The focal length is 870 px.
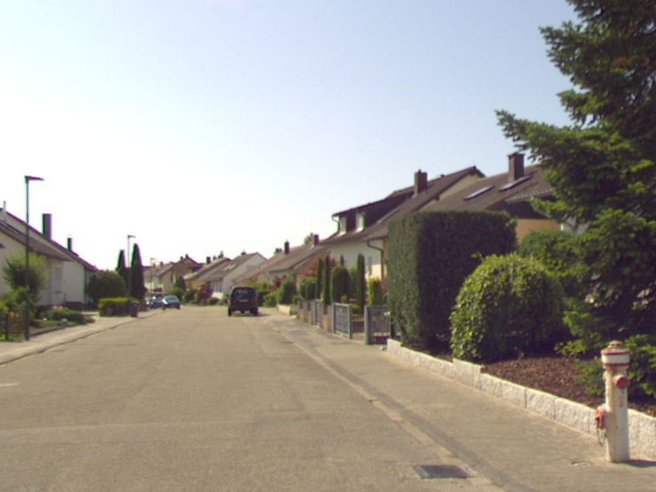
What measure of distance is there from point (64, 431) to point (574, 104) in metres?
7.64

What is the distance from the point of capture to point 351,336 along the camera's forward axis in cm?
2685

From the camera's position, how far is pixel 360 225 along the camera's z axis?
60.3 metres

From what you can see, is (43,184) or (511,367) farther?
(43,184)

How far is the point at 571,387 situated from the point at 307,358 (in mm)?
11763

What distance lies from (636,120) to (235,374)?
9.16 meters

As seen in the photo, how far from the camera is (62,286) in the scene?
66.1 m

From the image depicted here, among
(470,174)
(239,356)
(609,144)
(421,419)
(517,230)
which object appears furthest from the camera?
(470,174)

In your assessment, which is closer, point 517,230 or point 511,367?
point 511,367

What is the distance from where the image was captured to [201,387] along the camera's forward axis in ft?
48.3

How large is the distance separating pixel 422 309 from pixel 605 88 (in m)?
7.90

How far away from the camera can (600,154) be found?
31.0ft

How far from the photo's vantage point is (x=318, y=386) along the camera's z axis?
14893 millimetres

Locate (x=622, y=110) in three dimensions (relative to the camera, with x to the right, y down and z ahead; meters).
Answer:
(4.00, -1.80, 11.41)

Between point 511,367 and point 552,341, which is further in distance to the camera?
point 552,341

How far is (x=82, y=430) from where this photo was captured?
10.2 metres

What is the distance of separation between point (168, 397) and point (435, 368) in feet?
15.8

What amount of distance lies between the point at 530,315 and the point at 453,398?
2.78 meters

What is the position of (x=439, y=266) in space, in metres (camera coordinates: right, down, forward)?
(2.20, 0.40, 16.82)

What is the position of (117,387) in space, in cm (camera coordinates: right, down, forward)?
(-336, 227, 1479)

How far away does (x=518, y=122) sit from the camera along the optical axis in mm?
10434

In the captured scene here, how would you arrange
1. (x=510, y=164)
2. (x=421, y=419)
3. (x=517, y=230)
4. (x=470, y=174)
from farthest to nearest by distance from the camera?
(x=470, y=174) → (x=510, y=164) → (x=517, y=230) → (x=421, y=419)

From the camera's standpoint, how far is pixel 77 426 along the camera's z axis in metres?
10.5
